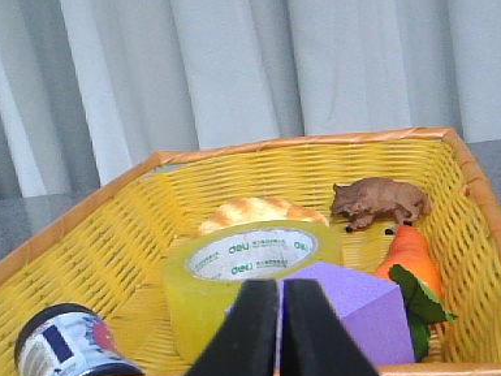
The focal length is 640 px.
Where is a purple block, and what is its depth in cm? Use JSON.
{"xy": [366, 301], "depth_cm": 27.8}
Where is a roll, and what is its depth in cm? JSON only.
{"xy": [255, 250], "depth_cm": 43.0}
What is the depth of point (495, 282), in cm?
30.5
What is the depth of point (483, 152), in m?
0.696
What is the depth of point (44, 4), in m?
0.779
